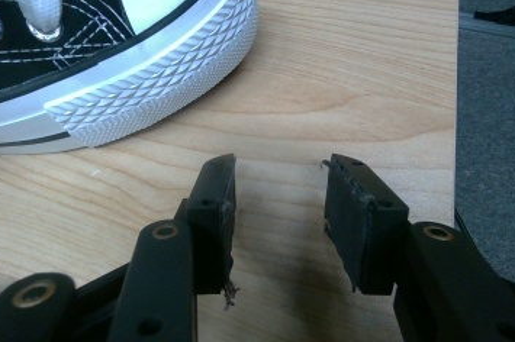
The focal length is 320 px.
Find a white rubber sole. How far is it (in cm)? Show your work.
Pixel: (161, 73)
Edge pixels: (94, 66), (127, 134)
Span in the image = sqrt((127 - 94)**2 + (134 - 66)**2) = 76 px
Physical span ~ 2.8 cm
Depth = focal length * physical span / span in the image = 320 * 2.8 / 76 = 11.8 cm
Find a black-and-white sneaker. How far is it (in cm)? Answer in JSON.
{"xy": [73, 67], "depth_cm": 10.1}
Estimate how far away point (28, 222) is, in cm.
11.5
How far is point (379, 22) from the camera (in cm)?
15.9
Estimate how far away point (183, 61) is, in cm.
10.9
